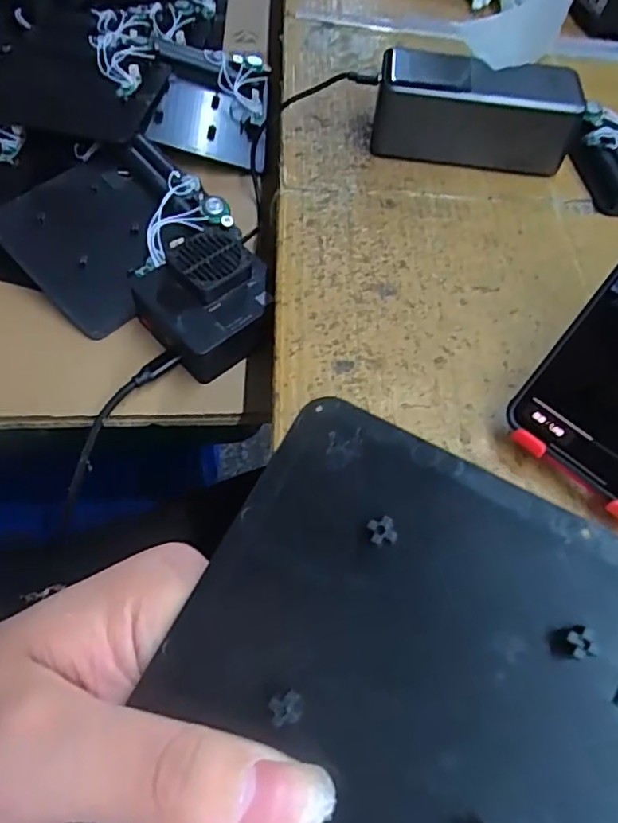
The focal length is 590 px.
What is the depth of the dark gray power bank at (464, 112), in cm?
39.2
